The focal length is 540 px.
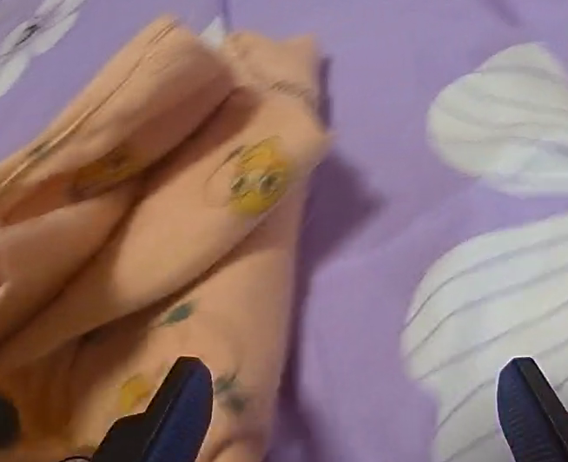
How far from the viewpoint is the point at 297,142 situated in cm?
15.8

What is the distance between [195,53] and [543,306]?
126mm

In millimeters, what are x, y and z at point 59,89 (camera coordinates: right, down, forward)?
(-199, -122, 430)

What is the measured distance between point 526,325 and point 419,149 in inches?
3.06

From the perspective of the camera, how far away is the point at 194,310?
6.31 inches

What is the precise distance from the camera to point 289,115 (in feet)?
0.543

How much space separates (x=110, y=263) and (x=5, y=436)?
64 mm

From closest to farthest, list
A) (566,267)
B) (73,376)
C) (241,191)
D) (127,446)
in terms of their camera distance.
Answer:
(127,446) → (566,267) → (241,191) → (73,376)

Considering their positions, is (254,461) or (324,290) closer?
(254,461)

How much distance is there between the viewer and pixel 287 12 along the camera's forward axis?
0.293 m

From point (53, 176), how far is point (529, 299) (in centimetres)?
14.4

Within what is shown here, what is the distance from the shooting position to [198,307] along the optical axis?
0.525 ft

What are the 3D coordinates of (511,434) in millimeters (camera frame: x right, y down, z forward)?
(46, 43, 98)

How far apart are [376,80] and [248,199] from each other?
9.8 cm

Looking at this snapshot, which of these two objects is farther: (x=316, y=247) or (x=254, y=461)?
(x=316, y=247)

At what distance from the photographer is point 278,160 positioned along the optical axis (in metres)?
0.156

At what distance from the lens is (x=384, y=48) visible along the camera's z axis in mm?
231

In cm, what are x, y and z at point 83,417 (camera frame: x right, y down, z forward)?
(-7.1, 6.4, 17.0)

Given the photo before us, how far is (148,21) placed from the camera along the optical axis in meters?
0.405

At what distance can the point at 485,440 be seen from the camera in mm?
123

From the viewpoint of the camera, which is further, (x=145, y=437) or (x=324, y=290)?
(x=324, y=290)

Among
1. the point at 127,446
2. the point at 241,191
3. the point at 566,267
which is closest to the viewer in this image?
the point at 127,446

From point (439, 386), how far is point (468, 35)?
0.492 ft
